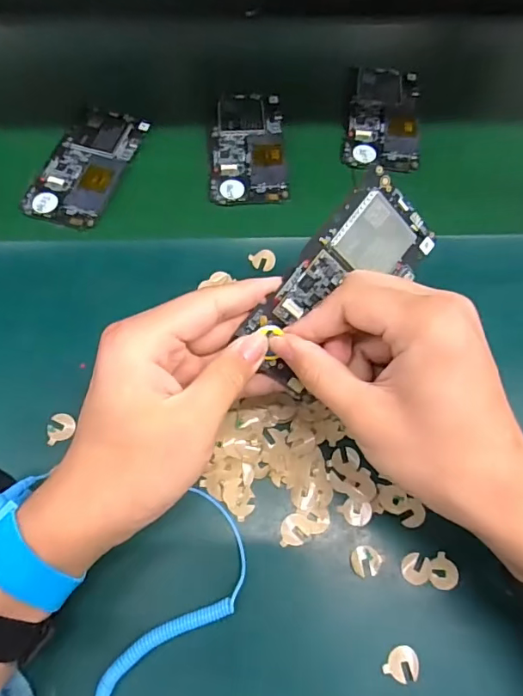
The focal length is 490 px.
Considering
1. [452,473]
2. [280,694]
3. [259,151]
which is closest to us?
[452,473]

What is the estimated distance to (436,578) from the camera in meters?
0.292

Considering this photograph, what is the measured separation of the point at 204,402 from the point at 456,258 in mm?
262

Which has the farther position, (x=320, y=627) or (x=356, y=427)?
(x=320, y=627)

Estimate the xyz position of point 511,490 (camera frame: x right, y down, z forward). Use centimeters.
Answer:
(10.6, 6.0, 20.9)

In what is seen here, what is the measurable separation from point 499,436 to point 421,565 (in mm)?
122

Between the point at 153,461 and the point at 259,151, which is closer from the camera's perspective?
the point at 153,461

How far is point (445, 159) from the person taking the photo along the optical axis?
25.33 inches

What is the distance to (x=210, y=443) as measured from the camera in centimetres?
23.0

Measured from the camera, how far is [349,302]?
23.6cm

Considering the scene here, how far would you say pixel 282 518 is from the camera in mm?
303

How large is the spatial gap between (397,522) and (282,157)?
0.304 m

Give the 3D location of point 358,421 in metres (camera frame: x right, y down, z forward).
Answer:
(0.046, 0.035, 0.233)

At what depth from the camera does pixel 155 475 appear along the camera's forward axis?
219 mm

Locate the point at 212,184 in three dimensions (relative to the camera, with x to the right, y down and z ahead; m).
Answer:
(-0.041, -0.137, 0.414)

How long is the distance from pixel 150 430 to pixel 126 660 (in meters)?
0.144

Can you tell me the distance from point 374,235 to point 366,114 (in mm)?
231

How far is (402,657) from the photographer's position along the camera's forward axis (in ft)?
0.906

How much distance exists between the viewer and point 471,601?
0.945 ft

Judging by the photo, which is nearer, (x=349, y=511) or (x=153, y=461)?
(x=153, y=461)

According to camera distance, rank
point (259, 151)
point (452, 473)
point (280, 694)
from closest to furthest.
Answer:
1. point (452, 473)
2. point (280, 694)
3. point (259, 151)

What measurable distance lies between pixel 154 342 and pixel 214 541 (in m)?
0.140

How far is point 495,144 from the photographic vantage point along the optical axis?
62.0 centimetres
